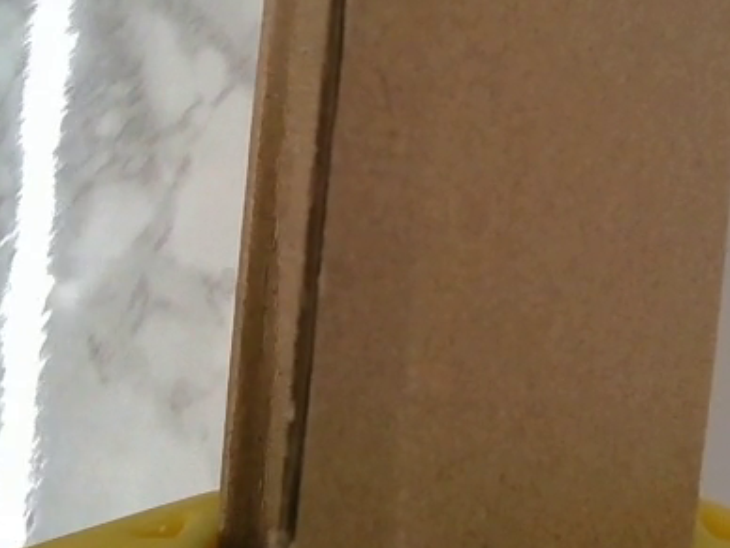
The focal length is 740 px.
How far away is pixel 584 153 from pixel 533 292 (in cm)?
1.4

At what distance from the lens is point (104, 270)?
0.24 meters

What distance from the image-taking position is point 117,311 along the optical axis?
241 mm

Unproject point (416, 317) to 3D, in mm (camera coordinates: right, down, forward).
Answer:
(5, 4, 66)

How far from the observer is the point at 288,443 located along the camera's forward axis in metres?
0.06

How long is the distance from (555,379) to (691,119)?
30mm

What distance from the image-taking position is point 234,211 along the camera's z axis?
24.0 cm

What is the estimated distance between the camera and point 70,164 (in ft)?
0.79

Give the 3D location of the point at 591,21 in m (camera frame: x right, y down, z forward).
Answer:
(0.022, -0.024, 0.069)

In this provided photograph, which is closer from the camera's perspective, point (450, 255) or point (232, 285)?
point (450, 255)

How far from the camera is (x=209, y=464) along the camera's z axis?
242 mm

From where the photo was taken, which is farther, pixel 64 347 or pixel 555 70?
pixel 64 347

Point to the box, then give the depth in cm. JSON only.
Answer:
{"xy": [533, 161], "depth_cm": 6.8}

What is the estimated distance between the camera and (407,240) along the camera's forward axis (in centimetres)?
6.6

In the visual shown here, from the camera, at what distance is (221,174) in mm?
240

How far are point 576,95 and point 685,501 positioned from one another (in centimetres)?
4.2
